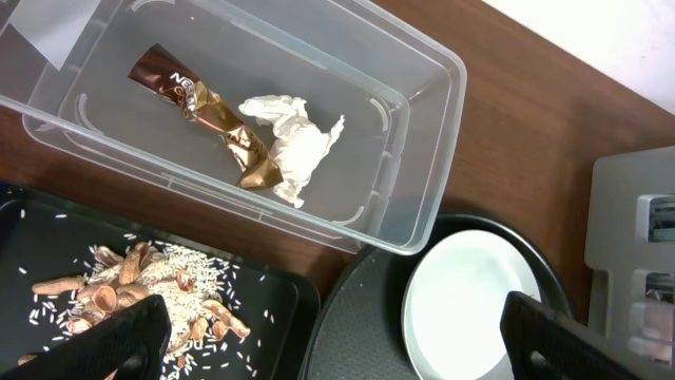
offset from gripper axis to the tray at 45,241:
Left by 22.9 cm, down by 8.0 cm
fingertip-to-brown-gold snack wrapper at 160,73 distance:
26.3 cm
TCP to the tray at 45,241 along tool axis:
15.0 cm
